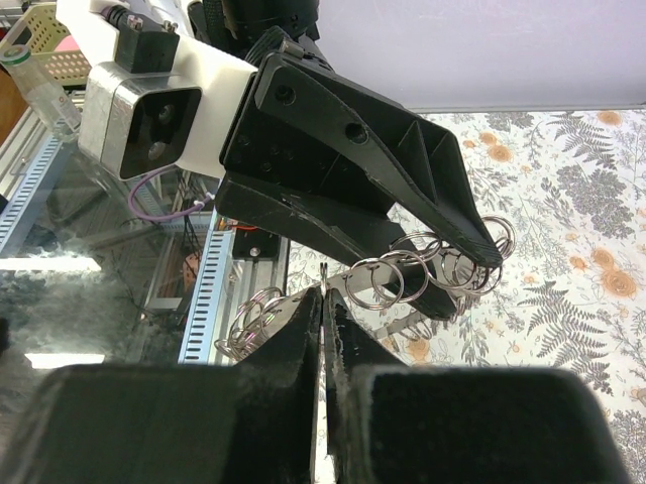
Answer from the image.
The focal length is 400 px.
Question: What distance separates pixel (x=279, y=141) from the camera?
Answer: Somewhere near 0.183m.

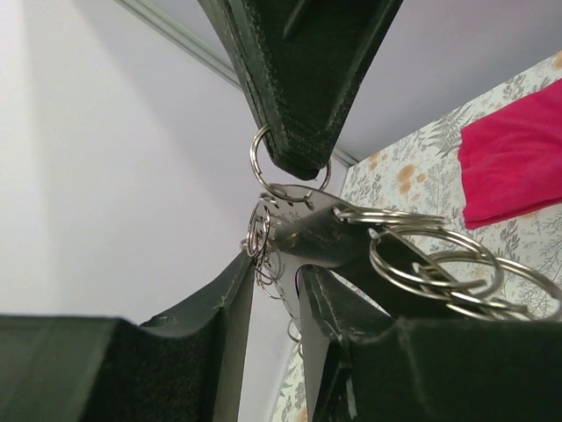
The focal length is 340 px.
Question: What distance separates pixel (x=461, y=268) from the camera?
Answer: Somewhere near 0.482m.

